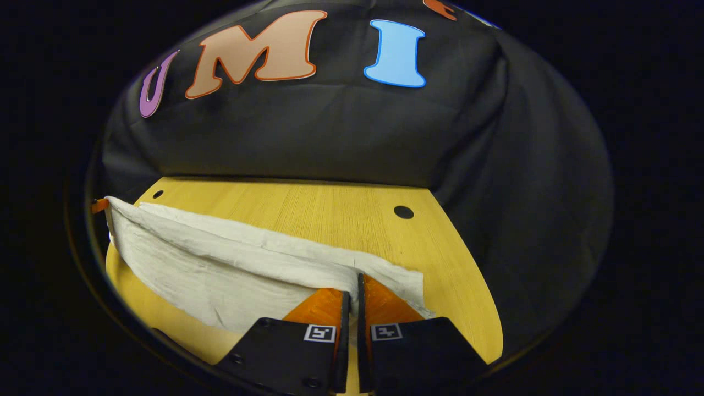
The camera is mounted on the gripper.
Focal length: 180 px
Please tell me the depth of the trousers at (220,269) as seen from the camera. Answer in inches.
6.4 in
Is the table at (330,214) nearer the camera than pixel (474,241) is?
yes
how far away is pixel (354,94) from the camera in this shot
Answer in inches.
14.1 in
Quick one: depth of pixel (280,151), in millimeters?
443 mm
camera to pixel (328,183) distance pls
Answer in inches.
21.6 in
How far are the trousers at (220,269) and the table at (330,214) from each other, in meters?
0.299 m
